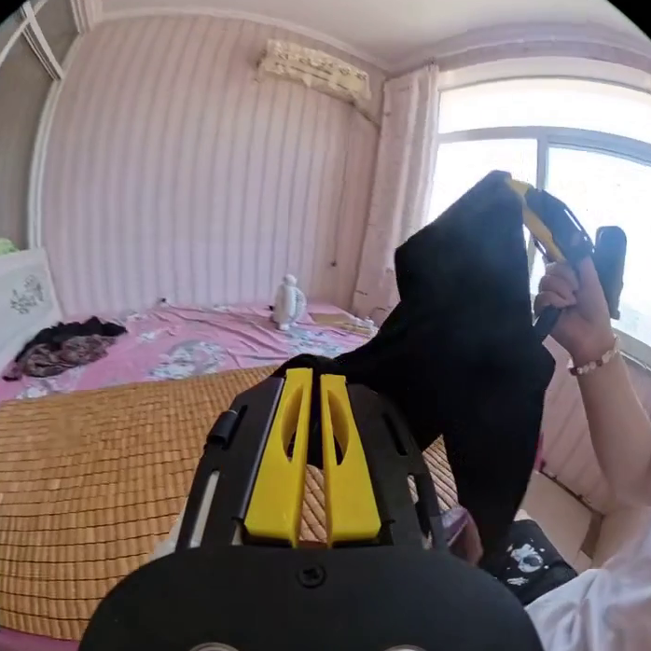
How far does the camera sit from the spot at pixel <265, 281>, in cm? Somewhere near 235.3cm.
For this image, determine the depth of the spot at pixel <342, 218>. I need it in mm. Roughly 2497mm.
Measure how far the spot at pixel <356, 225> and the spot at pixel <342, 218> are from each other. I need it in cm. Looks like 17.6cm.
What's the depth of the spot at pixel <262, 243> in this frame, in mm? Depth: 2222mm.
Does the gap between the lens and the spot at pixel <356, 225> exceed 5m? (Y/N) N
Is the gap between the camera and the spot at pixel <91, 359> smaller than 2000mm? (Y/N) Y
